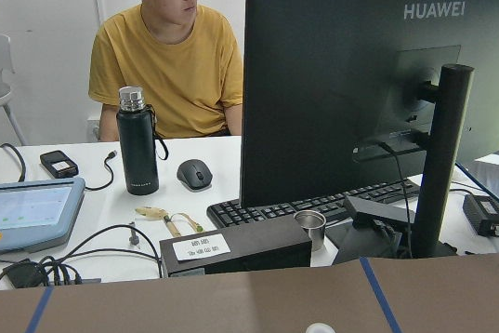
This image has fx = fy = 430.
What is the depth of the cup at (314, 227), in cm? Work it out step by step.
Real size ≈ 6.5 cm
Edges: (306, 210), (322, 242)
Size in pixels = √((322 - 306)² + (242 - 210)²) = 36 px
Distance from the camera = focal length · real size / size in pixels = 430 · 6.5 / 36 = 77.6 cm
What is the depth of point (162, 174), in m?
1.01
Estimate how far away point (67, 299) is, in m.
0.51
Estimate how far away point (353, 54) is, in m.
0.56
